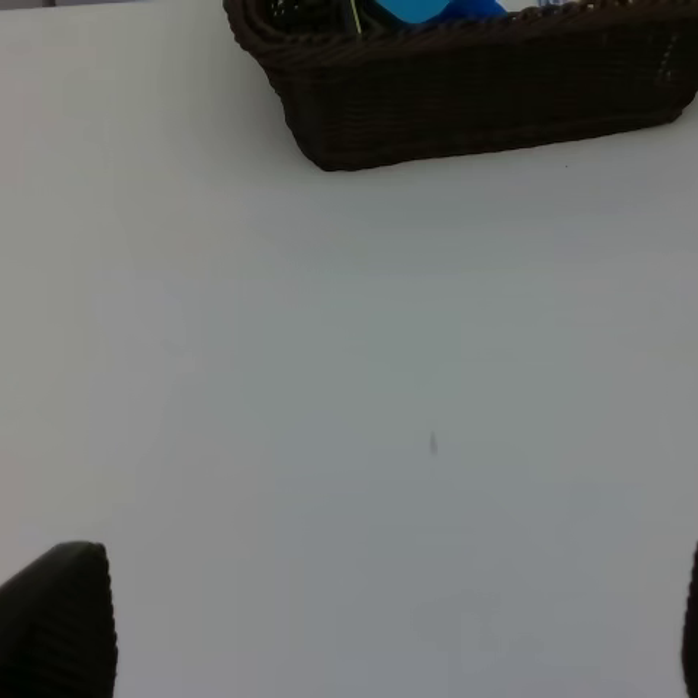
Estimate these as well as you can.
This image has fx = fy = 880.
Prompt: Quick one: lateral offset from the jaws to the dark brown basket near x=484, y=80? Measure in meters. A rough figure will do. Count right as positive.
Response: +0.06

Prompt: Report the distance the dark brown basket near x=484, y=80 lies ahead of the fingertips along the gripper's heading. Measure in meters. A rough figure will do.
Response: 0.40

